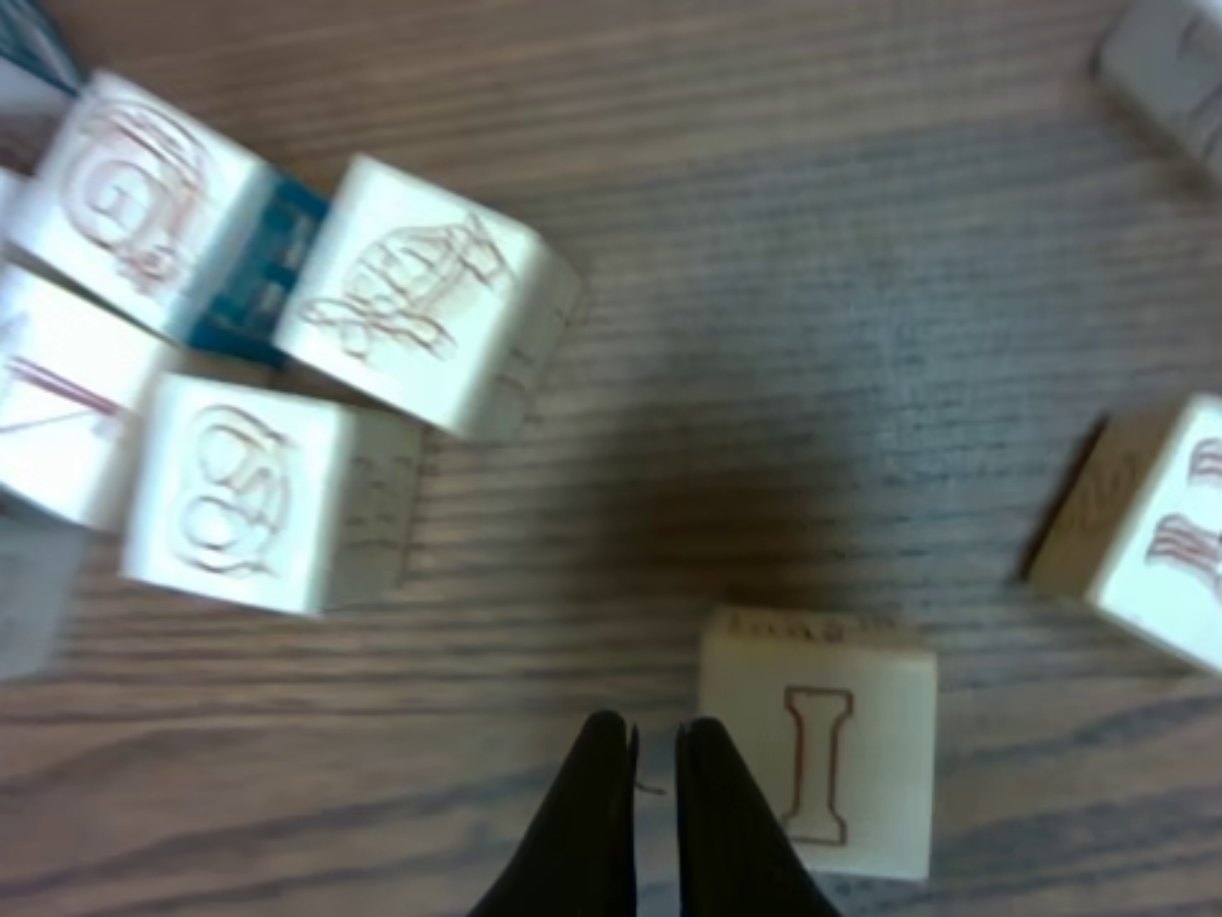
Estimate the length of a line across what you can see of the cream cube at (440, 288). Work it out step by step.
Actual size ≈ 3.0 cm
Endpoints: (390, 402), (478, 205)
Size in pixels = √((478 − 390)² + (402 − 205)²) = 216 px
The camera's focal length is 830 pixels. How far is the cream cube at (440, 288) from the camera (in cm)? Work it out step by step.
Depth = focal length × actual size ÷ size in pixels = 830 × 3.0 ÷ 216 = 11.5 cm
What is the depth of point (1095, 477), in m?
0.12
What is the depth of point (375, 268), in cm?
11.5
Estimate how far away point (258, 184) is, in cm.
12.0
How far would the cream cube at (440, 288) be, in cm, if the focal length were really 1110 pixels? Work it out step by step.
Depth = focal length × actual size ÷ size in pixels = 1110 × 3.0 ÷ 216 = 15.4 cm
